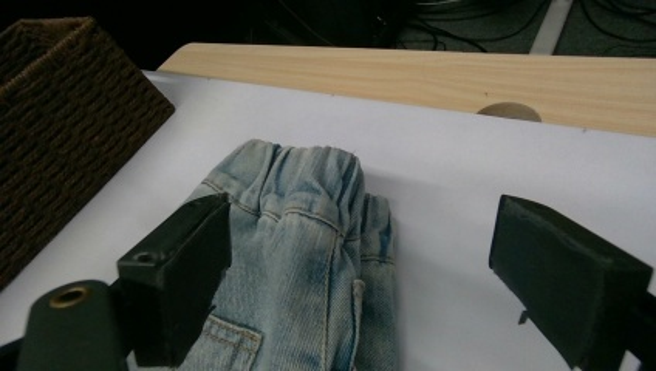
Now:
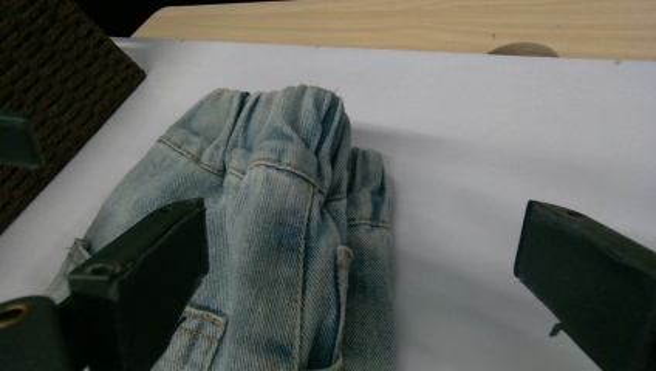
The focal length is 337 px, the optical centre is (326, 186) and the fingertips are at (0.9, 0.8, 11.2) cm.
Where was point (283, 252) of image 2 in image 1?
[313, 284]
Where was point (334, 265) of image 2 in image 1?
[351, 295]
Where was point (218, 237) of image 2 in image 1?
[255, 266]
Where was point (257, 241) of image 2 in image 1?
[293, 275]
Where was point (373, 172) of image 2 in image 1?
[381, 215]
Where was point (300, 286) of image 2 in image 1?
[326, 311]
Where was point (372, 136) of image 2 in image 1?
[380, 181]
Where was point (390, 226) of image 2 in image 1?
[395, 261]
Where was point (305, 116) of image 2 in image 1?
[329, 173]
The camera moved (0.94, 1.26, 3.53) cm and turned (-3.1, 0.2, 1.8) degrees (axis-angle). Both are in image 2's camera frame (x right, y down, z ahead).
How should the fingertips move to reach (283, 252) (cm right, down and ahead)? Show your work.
In image 1: (313, 284)
Lens distortion: small
With the camera's turn undone = (313, 284) rotated by (3.1, -0.2, -1.8) degrees = (315, 265)
Parallax in x = 315 − 283 = 32 px
Pixels from centre = 315 − 326 = -11 px
Depth = (focal length × move right − pixels from centre × move ahead) / parallax = (337 × 0.94 − (-11) × 3.53) / 32 = (316.78 − (-38.83)) / 32 = 355.61 / 32 = 11.1 cm
Right of the camera = (x − centre x) × depth / focal length = (283 − 326) × 11.1 / 337 = -1.4 cm
Down from the camera = (y − centre y) × depth / focal length = (252 − 186) × 11.1 / 337 = 2.2 cm
Offset = (right, down, depth) − fingertips = (-1.4, 2.2, 11.1) − (0.9, 0.8, 11.2) = (-2.3, 1.4, -0.1) cm
Between the fingers? maybe
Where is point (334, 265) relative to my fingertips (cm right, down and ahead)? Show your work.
In image 1: (351, 295)
Lens distortion: small
With the camera's turn undone = (351, 295) rotated by (3.1, -0.2, -1.8) degrees = (353, 274)
Parallax in x = 353 − 334 = 19 px
Pixels from centre = 353 − 326 = 27 px
Depth = (focal length × move right − pixels from centre × move ahead) / parallax = (337 × 0.94 − 27 × 3.53) / 19 = (316.78 − 95.31) / 19 = 221.47 / 19 = 11.7 cm
Right of the camera = (x − centre x) × depth / focal length = (334 − 326) × 11.7 / 337 = 0.3 cm
Down from the camera = (y − centre y) × depth / focal length = (265 − 186) × 11.7 / 337 = 2.7 cm
Offset = (right, down, depth) − fingertips = (0.3, 2.7, 11.7) − (0.9, 0.8, 11.2) = (-0.6, 1.9, 0.5) cm
Between the fingers? no
